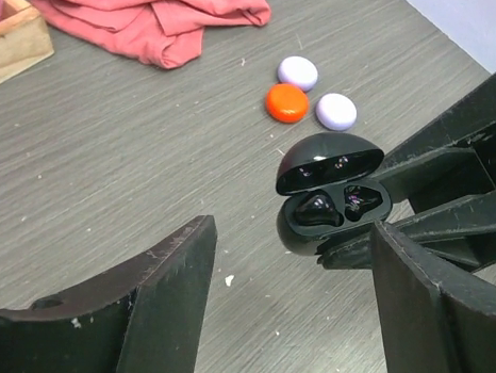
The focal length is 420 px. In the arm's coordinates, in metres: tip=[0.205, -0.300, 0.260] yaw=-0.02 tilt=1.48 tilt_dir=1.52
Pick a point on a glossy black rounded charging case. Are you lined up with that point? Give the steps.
Glossy black rounded charging case: at (333, 204)
Going straight down, the gripper lands at: (279, 247)
Offset right in the image ~ 0.017 m
Offset up in the image ~ 0.013 m
Image right, in the arm's axes = (cos(yaw), sin(yaw)) = (cos(-0.02), sin(-0.02)) = (1.000, -0.020)
Image up, in the arm's axes = (-sin(yaw), cos(yaw)) = (0.020, 1.000)
Move = offset right * image right + offset up * image up = 0.017 * (1.000, -0.020) + 0.013 * (0.020, 1.000) = (0.017, 0.013) m
Goal = tip + move = (0.205, -0.300) + (0.017, 0.013) = (0.222, -0.287) m
Distance to move = sqrt(0.017**2 + 0.013**2) = 0.021 m
Lined up (within 0.02 m)? 0.021 >= 0.02, so no
